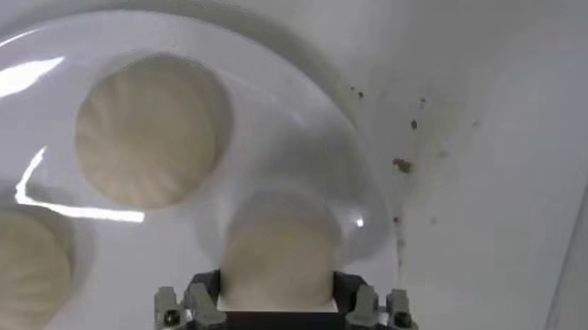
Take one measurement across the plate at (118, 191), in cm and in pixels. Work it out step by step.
Actual span ≈ 17.4 cm
Edges: (63, 19), (152, 297)
Span in the image = sqrt((152 - 63)^2 + (297 - 19)^2) = 292 px
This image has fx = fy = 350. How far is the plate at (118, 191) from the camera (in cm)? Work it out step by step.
Depth = focal length * actual span / span in the image = 350 * 17.4 / 292 = 20.9 cm
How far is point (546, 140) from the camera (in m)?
0.252
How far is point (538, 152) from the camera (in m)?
0.252
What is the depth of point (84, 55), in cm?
19.7
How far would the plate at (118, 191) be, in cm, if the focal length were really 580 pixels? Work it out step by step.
Depth = focal length * actual span / span in the image = 580 * 17.4 / 292 = 34.6 cm
